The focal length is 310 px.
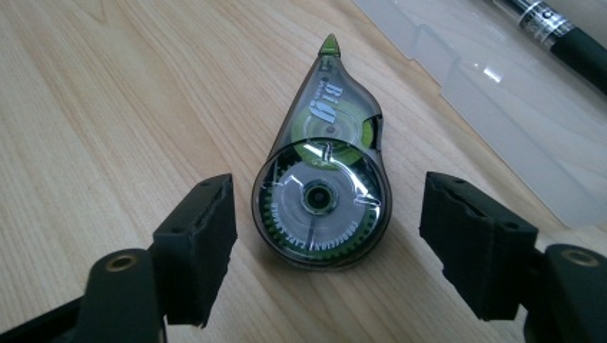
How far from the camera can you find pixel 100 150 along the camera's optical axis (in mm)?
140

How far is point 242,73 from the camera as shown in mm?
151

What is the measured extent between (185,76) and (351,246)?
0.375ft

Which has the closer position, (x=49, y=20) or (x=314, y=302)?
(x=314, y=302)

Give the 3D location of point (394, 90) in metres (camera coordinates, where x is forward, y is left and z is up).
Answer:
(0.140, -0.041, 0.036)

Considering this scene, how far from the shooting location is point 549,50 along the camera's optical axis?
0.141 metres

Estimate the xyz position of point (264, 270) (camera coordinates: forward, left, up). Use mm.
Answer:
(114, 14, -37)

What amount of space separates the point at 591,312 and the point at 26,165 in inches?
7.66

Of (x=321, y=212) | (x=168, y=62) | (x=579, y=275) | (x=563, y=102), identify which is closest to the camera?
(x=579, y=275)

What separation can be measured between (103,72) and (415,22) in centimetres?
16.0

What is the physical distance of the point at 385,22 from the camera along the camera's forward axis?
0.511 feet

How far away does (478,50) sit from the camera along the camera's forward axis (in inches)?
5.69

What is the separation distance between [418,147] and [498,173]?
0.032m

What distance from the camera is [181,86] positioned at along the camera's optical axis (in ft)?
0.494

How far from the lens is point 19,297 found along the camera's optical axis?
0.118 meters

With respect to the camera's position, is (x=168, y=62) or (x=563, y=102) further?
(x=168, y=62)

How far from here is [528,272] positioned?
0.204 ft

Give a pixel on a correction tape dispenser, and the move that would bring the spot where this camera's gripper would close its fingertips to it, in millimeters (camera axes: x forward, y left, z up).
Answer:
(322,193), offset (-3, 2, -1)
